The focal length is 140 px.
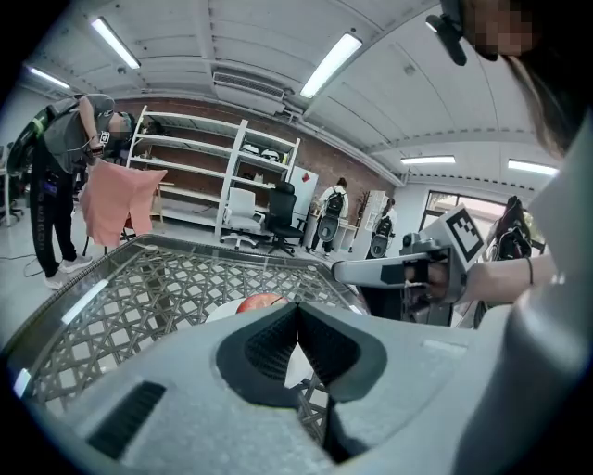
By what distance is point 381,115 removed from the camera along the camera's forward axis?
6.203 feet

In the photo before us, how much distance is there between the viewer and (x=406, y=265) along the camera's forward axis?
0.125 m

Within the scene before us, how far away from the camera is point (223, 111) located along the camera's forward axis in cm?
220.4

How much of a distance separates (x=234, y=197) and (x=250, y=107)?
2.074 meters

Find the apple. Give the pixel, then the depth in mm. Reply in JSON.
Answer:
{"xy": [261, 301], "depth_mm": 157}

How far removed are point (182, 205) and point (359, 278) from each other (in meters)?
3.484

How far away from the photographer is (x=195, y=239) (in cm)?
184.5

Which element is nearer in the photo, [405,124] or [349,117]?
[405,124]

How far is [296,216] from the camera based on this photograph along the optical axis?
2771 millimetres

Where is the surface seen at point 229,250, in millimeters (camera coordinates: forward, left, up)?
(410, 210, -48)

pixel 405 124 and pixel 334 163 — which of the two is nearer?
pixel 405 124

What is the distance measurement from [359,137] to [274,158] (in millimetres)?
2328

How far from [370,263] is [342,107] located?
3240mm

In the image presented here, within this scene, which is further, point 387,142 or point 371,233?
point 371,233

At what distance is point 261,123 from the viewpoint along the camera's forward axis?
2550mm

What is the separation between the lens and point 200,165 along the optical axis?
238.3cm

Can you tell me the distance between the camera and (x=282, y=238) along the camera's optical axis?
2226 mm

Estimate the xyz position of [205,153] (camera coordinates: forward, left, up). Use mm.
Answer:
(2342, 1879, 1669)
